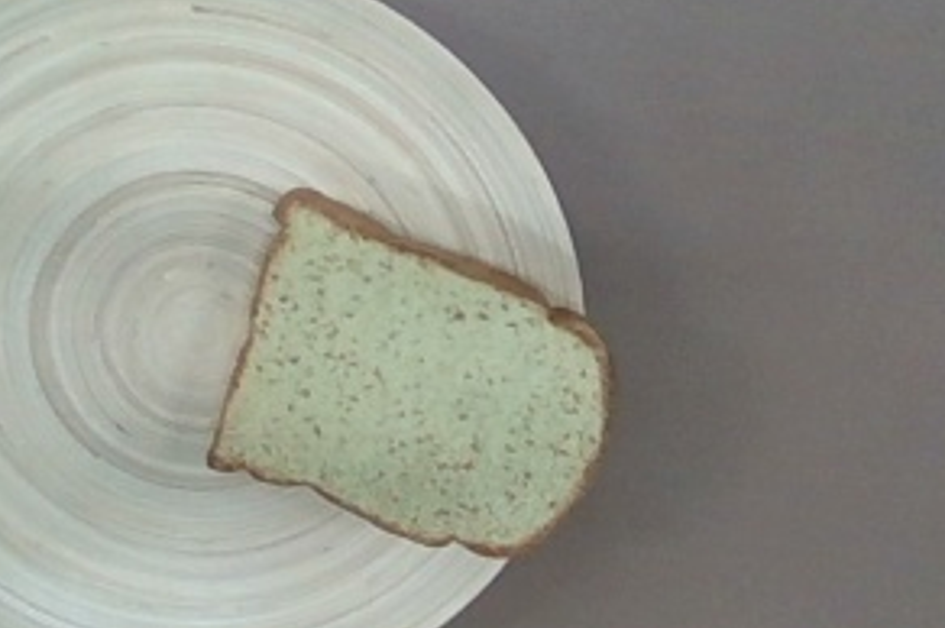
For the bread at pixel [412, 380], the width is 5.5 inches.
From the bread at pixel [412, 380] to the plate at pixel [30, 231] it is 6.2 inches.
